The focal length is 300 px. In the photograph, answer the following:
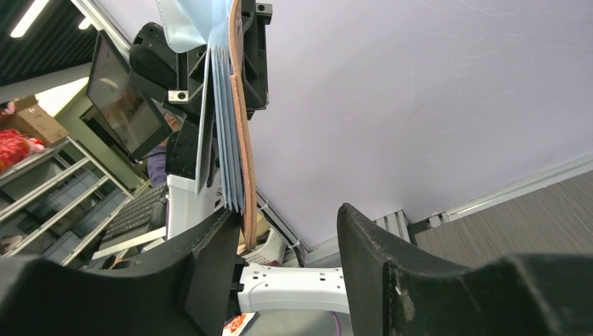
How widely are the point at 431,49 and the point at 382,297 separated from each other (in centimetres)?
60.6

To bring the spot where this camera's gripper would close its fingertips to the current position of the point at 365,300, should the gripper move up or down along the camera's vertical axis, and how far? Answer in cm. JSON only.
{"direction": "down", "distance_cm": 2.1}

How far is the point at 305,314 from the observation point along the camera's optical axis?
68.1 cm

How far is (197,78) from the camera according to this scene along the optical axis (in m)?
0.23

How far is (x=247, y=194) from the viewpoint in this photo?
122mm

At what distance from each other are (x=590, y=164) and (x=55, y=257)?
4006 mm

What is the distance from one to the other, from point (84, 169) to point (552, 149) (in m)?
4.45

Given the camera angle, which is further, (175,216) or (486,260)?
(486,260)

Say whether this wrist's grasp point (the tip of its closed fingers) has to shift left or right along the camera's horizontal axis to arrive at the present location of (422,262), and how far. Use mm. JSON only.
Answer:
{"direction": "right", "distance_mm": 35}

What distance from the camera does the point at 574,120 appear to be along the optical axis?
59.4cm

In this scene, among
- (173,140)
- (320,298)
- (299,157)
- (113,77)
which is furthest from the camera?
(299,157)

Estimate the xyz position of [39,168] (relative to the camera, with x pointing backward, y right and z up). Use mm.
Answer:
(-3501, -2966, 40)

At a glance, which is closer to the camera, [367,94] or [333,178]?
[367,94]

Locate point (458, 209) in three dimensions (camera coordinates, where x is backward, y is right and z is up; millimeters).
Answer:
(-696, 383, -88)

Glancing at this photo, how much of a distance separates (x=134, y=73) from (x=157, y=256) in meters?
0.29

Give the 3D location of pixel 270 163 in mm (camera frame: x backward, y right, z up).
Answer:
(-752, -54, 21)

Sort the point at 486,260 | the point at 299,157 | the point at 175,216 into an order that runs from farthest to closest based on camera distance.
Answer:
the point at 299,157 > the point at 486,260 > the point at 175,216

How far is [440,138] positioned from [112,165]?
176.05 inches

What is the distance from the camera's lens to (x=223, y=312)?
0.11 metres

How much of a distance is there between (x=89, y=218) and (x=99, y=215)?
0.12 meters

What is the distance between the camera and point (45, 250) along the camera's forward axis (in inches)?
120.81

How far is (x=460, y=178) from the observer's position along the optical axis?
27.37 inches

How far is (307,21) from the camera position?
573 millimetres

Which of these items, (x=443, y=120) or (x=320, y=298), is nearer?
(x=320, y=298)

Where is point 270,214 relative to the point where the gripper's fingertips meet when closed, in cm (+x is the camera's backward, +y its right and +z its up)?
(-66.0, -5.7, -9.6)

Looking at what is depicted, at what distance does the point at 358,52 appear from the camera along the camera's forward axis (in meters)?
0.59

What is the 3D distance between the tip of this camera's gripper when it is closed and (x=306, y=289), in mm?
340
